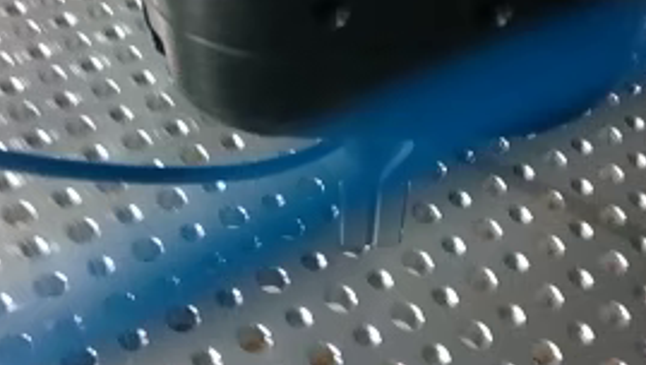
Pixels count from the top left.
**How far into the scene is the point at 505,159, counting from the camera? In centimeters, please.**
25.7

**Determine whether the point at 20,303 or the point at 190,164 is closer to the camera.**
point at 20,303

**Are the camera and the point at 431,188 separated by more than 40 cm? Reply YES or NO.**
NO.

